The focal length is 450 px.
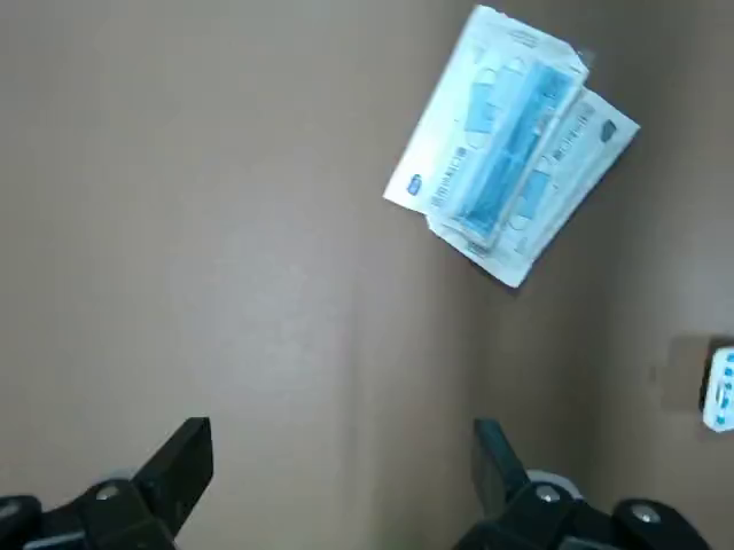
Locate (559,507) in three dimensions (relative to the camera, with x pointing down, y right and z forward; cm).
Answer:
(4.7, 3.9, 9.1)

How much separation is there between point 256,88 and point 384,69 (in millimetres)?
157

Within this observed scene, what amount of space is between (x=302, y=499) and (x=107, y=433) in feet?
0.959

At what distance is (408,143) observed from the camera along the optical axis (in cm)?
54.6

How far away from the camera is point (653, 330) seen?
586 mm

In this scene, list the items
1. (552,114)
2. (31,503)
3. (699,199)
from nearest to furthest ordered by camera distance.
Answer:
(31,503) → (552,114) → (699,199)

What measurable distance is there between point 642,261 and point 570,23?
1.003 feet

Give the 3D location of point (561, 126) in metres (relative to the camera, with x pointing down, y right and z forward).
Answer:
(-0.185, 0.230, 0.528)

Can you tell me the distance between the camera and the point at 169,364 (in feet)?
1.986

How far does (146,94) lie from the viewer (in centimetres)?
54.2

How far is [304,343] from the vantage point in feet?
1.957

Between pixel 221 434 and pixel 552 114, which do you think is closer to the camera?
pixel 552 114

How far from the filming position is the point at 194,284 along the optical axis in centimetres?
58.4

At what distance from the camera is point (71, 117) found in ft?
1.798

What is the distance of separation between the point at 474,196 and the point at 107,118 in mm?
463

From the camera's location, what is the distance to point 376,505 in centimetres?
64.1

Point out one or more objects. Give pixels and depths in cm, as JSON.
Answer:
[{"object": "packet", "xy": [505, 143], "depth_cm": 52.3}]

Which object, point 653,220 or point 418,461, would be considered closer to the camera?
point 653,220
